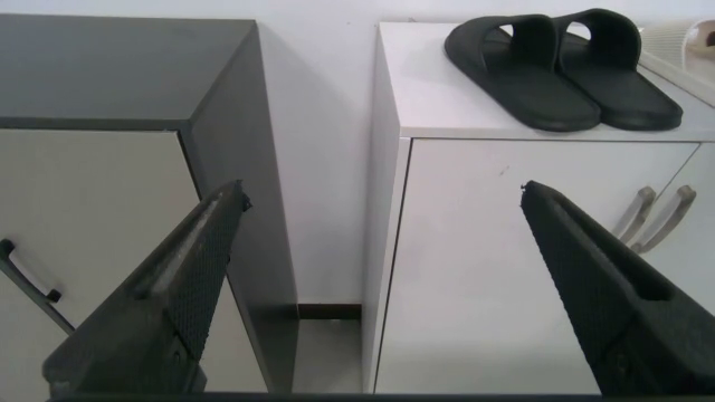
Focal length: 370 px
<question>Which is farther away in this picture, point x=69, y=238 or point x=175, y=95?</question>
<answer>point x=69, y=238</answer>
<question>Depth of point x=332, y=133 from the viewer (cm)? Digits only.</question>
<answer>47.7</answer>
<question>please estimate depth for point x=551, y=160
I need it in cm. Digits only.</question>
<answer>25.4</answer>
